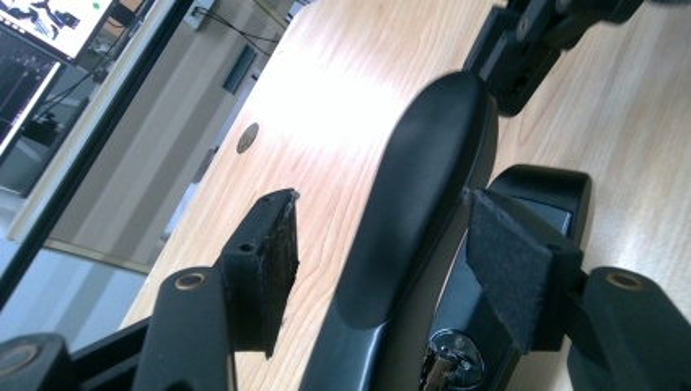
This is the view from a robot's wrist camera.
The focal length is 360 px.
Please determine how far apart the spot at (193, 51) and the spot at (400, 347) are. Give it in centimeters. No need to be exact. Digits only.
155
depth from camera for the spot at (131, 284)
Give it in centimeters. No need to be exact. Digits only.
134
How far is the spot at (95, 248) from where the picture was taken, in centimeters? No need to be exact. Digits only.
128
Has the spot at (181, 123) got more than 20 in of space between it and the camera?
yes
